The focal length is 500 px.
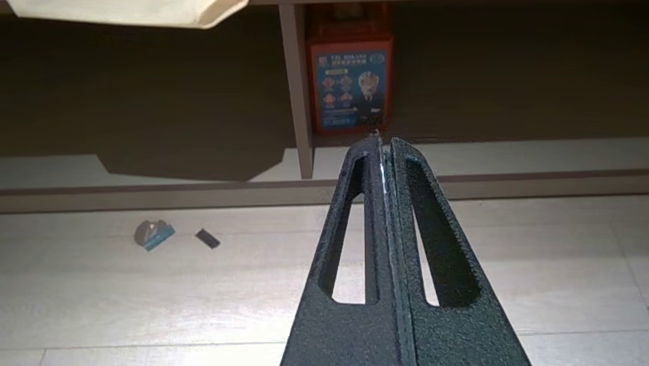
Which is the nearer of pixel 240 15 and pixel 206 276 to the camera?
pixel 206 276

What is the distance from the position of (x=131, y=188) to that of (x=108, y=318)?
0.704 feet

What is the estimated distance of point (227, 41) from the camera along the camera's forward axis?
42.04 inches

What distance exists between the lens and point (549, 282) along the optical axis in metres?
0.786

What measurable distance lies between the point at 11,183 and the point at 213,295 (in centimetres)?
41.1

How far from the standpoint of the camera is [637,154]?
840 mm

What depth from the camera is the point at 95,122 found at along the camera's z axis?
94.8cm

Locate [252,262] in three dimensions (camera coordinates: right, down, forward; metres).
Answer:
(-0.118, 0.131, 0.834)

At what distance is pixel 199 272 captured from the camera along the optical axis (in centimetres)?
83.0

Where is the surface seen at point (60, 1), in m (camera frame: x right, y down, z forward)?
(-0.293, -0.202, 0.557)

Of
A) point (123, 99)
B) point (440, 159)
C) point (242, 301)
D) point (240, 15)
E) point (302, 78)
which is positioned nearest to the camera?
point (302, 78)

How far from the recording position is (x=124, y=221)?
897mm

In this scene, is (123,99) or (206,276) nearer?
(206,276)

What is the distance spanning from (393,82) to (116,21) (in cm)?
56.1

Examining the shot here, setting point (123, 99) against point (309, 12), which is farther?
point (123, 99)

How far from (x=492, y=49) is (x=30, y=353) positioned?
38.85 inches

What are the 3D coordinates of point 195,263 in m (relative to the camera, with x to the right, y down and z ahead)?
(-0.213, 0.133, 0.840)

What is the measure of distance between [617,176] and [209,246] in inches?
27.73

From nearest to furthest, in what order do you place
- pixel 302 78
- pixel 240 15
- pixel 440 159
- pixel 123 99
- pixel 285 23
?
pixel 285 23, pixel 302 78, pixel 440 159, pixel 123 99, pixel 240 15

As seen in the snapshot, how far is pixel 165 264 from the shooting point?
84.1 cm

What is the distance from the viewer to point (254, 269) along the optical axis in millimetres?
826

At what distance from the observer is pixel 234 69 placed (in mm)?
1013

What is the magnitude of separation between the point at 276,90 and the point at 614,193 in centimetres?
65.1
